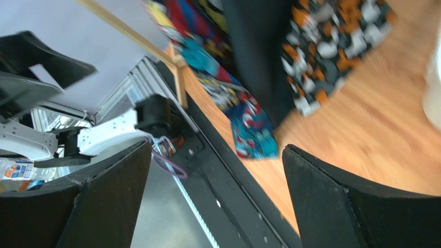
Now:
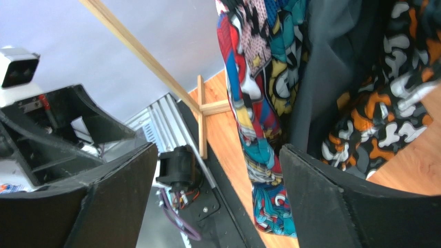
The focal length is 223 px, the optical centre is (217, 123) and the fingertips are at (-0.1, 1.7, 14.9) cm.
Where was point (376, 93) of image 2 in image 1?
out of view
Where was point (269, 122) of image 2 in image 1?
[202, 29]
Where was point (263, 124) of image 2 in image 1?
[198, 34]
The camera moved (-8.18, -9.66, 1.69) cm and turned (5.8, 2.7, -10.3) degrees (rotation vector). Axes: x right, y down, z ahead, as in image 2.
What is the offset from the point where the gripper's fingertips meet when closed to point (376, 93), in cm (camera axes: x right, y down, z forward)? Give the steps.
Match in image 1: out of view, so can't triangulate
Depth: about 29.3 cm
Right of the camera: about 21.2 cm
Down from the camera: about -4.0 cm
Offset = (right, down, depth) - fingertips = (21.2, -4.0, 29.3) - (-0.1, 1.7, 14.9) = (21.3, -5.7, 14.4) cm
If I closed now, would that point be between the fingertips? no
